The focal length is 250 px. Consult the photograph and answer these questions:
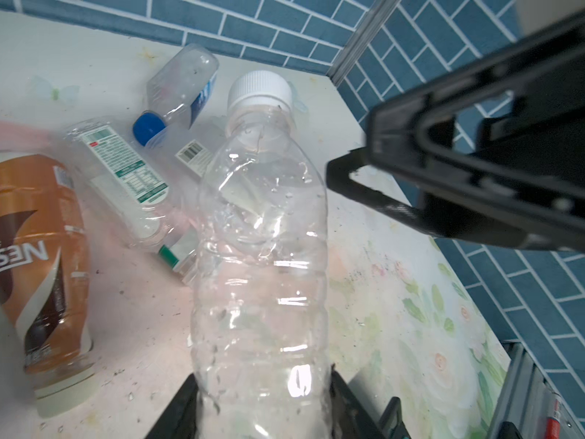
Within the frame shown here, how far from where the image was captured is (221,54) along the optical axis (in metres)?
0.502

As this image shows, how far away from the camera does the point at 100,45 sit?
0.315 m

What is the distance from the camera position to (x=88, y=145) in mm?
183

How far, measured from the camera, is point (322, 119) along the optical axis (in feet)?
1.837

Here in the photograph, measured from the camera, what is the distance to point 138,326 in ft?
0.633

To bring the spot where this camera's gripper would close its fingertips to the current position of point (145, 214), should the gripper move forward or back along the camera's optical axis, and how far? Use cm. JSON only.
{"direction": "forward", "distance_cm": 9.9}

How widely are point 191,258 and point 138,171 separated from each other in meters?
0.082

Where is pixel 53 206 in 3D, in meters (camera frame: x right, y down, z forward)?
(-0.167, -0.009, 0.153)

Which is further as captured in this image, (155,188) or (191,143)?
(191,143)

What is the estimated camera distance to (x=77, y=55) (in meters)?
0.289

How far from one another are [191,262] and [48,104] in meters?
0.228

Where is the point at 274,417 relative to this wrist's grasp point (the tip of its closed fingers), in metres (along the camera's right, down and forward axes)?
(0.007, 0.000, -0.017)

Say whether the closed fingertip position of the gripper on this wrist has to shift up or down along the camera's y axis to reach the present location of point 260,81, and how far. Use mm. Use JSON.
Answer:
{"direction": "up", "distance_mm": 117}

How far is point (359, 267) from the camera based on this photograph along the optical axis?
39.6 centimetres

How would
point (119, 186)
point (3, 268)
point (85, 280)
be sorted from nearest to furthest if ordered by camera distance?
point (3, 268)
point (85, 280)
point (119, 186)

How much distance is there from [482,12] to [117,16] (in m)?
0.632

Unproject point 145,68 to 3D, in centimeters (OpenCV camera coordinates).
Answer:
(-21.0, -19.8, 34.0)

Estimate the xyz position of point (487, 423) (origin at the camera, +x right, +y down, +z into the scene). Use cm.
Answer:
(29.9, 29.5, 39.7)

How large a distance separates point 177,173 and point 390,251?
383 millimetres

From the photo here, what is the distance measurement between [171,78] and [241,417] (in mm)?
322

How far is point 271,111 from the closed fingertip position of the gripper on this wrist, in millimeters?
106

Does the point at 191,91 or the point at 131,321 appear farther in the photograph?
the point at 191,91

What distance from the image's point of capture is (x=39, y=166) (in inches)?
6.11

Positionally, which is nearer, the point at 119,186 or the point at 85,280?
the point at 85,280

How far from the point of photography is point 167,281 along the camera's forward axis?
0.737 ft

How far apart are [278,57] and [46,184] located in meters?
0.558

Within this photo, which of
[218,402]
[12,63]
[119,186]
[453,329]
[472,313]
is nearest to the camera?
[218,402]
